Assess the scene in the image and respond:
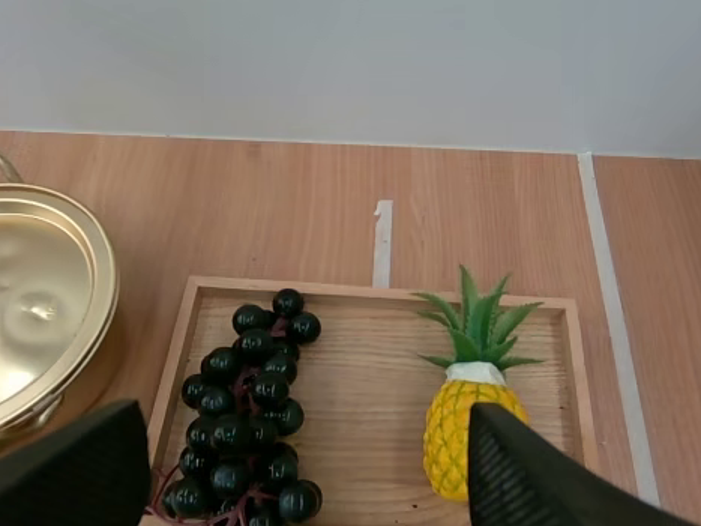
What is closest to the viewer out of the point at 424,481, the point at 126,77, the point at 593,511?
the point at 593,511

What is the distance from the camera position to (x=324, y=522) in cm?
32.3

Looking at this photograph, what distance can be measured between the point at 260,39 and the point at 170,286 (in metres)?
0.18

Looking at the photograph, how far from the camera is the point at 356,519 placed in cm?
32.4

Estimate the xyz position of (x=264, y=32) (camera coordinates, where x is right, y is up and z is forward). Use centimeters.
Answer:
(-5.8, 15.7, 39.8)

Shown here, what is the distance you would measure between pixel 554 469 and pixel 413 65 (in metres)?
0.37

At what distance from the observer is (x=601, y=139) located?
0.46 meters

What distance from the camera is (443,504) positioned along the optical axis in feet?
1.07

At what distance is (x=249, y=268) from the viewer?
424mm

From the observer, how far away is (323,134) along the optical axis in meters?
0.48

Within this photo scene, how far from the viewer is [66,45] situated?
42.1 cm

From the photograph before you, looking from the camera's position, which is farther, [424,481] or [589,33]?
[589,33]

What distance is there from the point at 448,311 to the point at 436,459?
0.09 meters

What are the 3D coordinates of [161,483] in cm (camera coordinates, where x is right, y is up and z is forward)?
(-10.7, -12.5, 33.3)

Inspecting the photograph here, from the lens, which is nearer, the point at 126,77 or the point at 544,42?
the point at 544,42

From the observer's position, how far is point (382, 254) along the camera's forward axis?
16.81 inches

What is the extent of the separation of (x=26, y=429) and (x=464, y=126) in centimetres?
35.8

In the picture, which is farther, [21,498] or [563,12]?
[563,12]

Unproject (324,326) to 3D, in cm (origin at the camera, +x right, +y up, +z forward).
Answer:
(-1.7, -4.2, 38.8)

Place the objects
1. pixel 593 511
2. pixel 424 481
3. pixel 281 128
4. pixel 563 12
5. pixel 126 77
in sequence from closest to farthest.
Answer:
pixel 593 511
pixel 424 481
pixel 563 12
pixel 126 77
pixel 281 128

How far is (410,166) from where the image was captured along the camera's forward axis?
0.47 metres

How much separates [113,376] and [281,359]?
123 mm

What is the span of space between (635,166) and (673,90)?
0.229 feet
